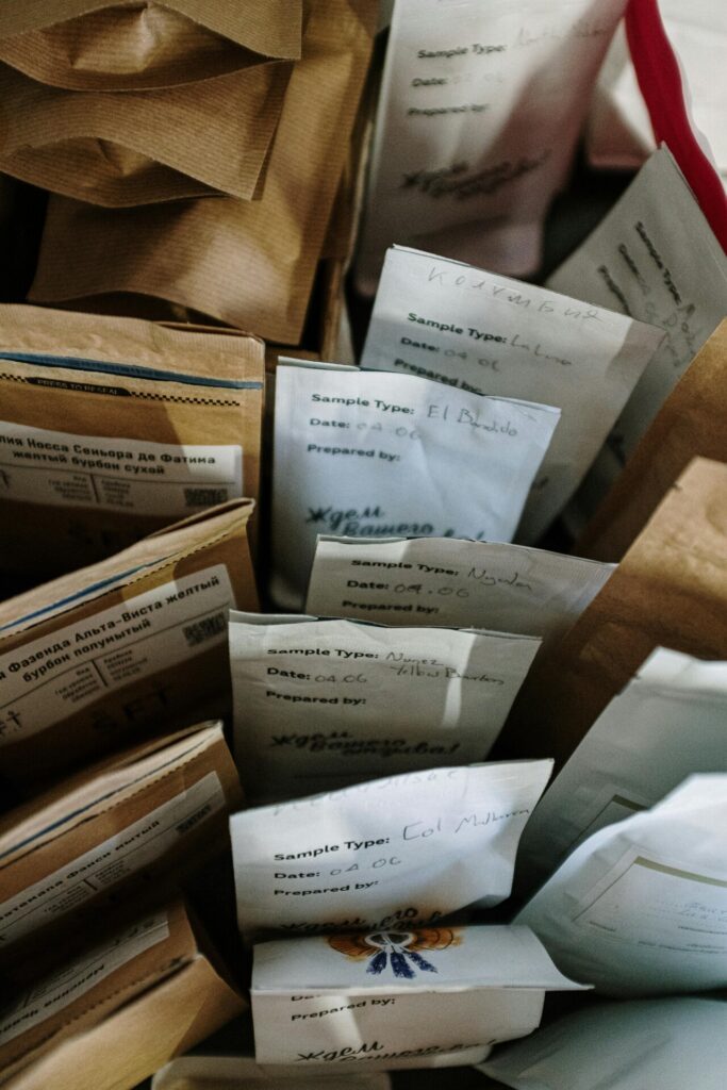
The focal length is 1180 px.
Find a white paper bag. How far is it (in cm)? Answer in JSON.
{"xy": [398, 995], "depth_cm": 37.3}
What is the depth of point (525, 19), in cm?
48.2
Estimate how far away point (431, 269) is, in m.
0.43
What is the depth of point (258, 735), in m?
0.43
